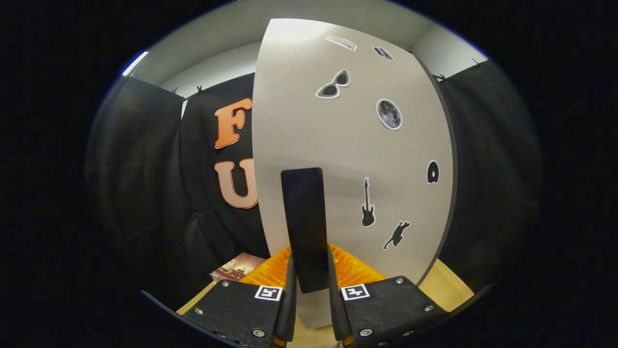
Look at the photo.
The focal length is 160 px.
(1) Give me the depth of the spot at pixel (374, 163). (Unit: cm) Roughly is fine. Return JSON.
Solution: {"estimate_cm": 18}
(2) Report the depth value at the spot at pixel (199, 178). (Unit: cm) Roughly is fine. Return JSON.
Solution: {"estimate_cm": 78}
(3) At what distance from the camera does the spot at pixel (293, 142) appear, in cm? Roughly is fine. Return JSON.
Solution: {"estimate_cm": 15}
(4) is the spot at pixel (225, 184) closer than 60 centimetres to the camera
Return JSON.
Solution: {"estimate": false}
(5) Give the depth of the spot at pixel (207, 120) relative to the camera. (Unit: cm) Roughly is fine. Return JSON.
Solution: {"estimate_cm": 77}
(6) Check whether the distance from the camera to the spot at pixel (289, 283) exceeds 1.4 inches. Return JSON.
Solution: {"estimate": true}
